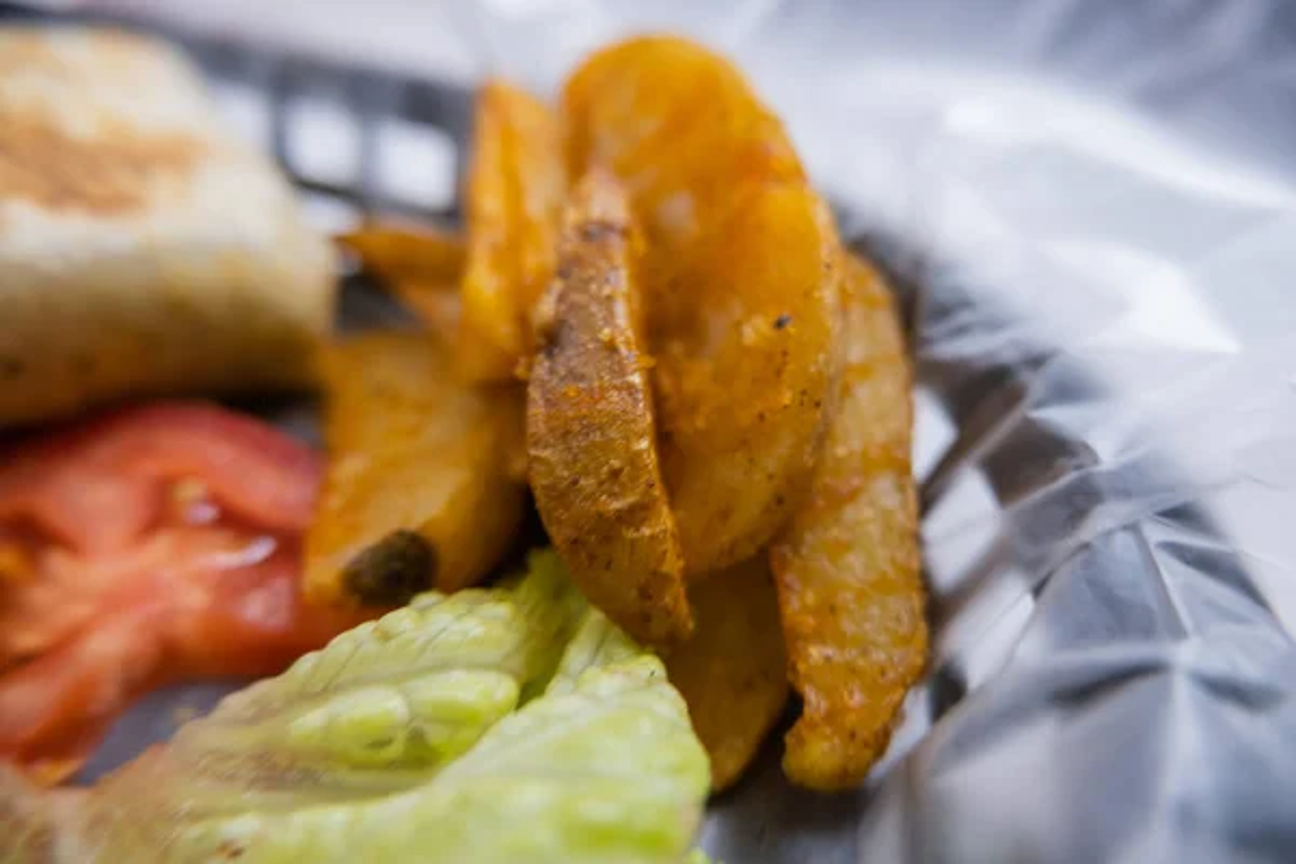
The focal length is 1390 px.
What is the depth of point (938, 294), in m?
0.235
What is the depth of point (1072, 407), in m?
0.207
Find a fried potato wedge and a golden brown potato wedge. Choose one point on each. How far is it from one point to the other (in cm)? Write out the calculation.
Fried potato wedge: at (720, 284), depth ≈ 18.9 cm
Golden brown potato wedge: at (854, 558), depth ≈ 18.7 cm
Offset across the image ≈ 4.1 cm
Depth offset = 18.9 - 18.7 = 0.2 cm
Total distance = sqrt(offset across the image^2 + depth offset^2) = sqrt(4.1^2 + 0.2^2) = 4.1 cm
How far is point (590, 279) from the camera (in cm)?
18.0
